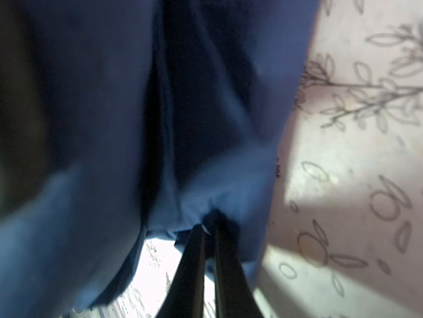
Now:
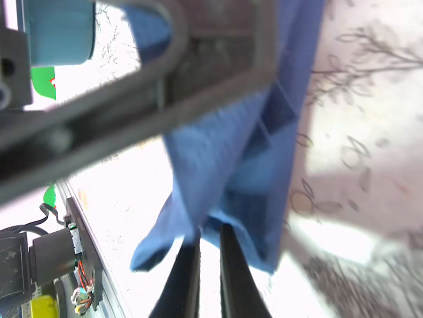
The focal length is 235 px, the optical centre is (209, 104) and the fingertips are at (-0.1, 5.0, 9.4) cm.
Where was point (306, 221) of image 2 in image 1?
[317, 273]
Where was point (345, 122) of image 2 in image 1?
[376, 155]
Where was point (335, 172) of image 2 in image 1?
[359, 220]
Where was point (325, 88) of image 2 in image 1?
[348, 108]
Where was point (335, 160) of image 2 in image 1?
[360, 204]
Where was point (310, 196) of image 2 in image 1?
[323, 243]
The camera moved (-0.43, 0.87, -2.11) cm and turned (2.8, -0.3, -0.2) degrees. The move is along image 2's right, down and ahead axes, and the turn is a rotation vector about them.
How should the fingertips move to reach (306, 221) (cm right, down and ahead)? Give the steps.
Match in image 1: (317, 273)
Lens distortion: small
Without the rotation = (317, 273) rotated by (-2.8, 0.3, 0.2) degrees = (322, 292)
Disparity in y = 292 − 221 = 71 px
Pixels from centre = 292 − 104 = 188 px
Depth = (focal length × move down − pixels from centre × move ahead) ÷ disparity = (235 × 0.87 − 188 × (-2.11)) ÷ 71 = (204.45 − (-396.68)) ÷ 71 = 601.13 ÷ 71 = 8.5 cm
Right of the camera ≈ 3.5 cm
Down from the camera ≈ 3.9 cm
Offset = (right, down, depth) − fingertips = (3.5, 3.9, 8.5) − (-0.1, 5.0, 9.4) = (3.6, -1.1, -0.9) cm
Between the fingers? maybe
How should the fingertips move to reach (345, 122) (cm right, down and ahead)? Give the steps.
Match in image 1: (376, 155)
Lens distortion: small
Without the rotation = (376, 155) rotated by (-2.8, 0.3, 0.2) degrees = (380, 168)
Disparity in y = 168 − 122 = 46 px
Pixels from centre = 168 − 104 = 64 px
Depth = (focal length × move down − pixels from centre × move ahead) ÷ disparity = (235 × 0.87 − 64 × (-2.11)) ÷ 46 = (204.45 − (-135.04)) ÷ 46 = 339.49 ÷ 46 = 7.4 cm
Right of the camera = (x − centre x) × depth ÷ focal length = (345 − 209) × 7.4 ÷ 235 = 4.3 cm
Down from the camera = (y − centre y) × depth ÷ focal length = (122 − 104) × 7.4 ÷ 235 = 0.6 cm
Offset = (right, down, depth) − fingertips = (4.3, 0.6, 7.4) − (-0.1, 5.0, 9.4) = (4.4, -4.4, -2.0) cm
Between the fingers? no
